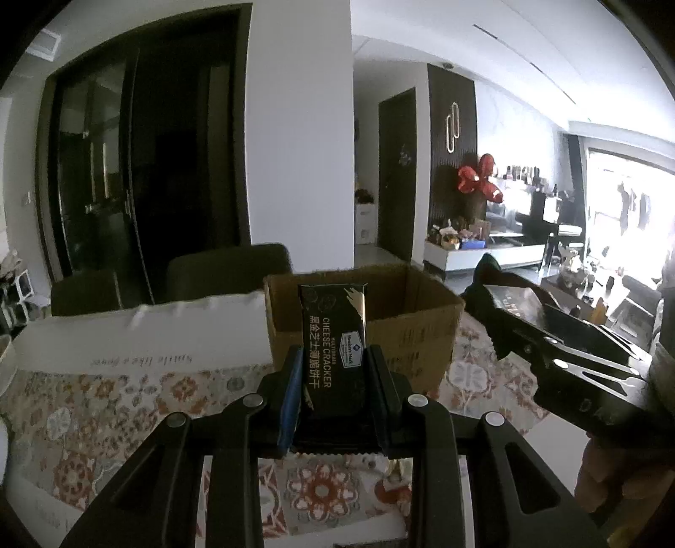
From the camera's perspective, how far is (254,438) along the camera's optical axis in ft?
0.209

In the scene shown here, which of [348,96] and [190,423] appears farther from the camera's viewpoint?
[348,96]

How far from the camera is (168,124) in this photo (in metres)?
1.046

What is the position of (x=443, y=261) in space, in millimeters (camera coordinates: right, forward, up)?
(1017, 2267, 238)

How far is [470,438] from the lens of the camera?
0.062m

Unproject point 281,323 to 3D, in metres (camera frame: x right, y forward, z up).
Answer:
(-0.081, 0.388, -0.056)

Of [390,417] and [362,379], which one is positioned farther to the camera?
[362,379]

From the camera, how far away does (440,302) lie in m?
0.338

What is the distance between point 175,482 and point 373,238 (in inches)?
148.54

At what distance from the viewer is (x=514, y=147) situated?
235.6 cm

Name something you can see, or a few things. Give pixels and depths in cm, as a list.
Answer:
- open cardboard box [422, 333]: 28.1 cm
- patterned tablecloth [127, 405]: 28.5 cm

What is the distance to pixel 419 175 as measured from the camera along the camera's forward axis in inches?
96.88

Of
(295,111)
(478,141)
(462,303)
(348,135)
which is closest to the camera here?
(462,303)

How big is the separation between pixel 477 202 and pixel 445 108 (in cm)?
104.7

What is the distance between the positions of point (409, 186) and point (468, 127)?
3.293ft

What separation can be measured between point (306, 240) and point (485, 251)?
6.289ft

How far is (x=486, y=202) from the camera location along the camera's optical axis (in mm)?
2391

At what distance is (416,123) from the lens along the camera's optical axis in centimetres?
230.1
